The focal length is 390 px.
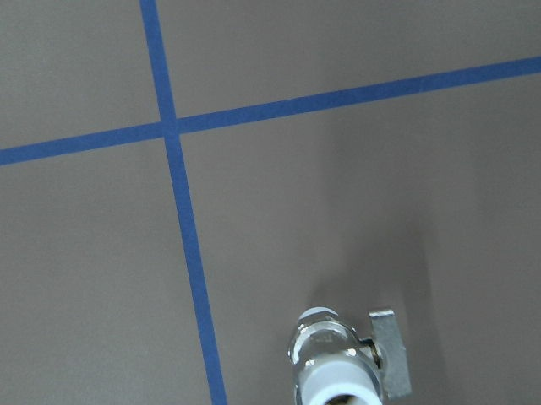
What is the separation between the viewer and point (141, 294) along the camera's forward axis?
0.853 ft

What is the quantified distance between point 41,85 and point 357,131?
0.205m

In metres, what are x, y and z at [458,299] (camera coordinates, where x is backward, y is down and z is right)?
(-0.256, 0.063, 0.123)

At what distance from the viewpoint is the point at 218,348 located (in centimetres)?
26.2

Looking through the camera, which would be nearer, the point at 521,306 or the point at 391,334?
the point at 391,334

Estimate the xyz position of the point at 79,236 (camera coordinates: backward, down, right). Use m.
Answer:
(-0.258, 0.022, -0.126)

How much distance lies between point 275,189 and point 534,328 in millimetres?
194

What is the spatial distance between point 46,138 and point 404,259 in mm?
245

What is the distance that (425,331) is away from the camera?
0.258m

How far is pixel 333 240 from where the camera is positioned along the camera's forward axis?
255 mm

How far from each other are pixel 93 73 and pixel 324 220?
17.5 centimetres

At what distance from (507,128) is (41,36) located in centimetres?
30.2

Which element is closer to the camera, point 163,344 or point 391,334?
point 391,334

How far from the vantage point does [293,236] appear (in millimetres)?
255

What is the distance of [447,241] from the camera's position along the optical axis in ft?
0.832

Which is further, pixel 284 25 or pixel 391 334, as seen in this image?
pixel 284 25

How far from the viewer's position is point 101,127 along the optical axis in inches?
9.95

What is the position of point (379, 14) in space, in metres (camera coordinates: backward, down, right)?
(-0.244, -0.118, 0.068)

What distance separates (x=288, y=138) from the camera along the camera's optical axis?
251mm

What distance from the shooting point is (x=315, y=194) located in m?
0.253
